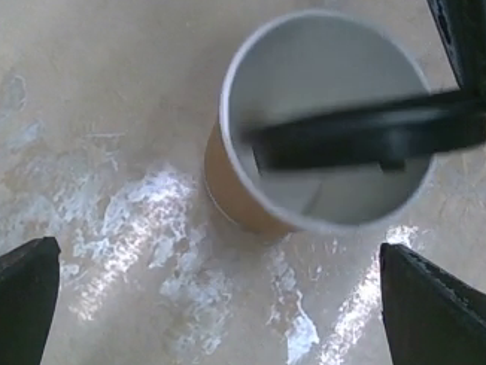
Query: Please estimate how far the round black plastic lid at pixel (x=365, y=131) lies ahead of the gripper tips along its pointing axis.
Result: Roughly 0.035 m.
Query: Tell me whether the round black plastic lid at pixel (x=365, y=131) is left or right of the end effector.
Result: Hmm, right.
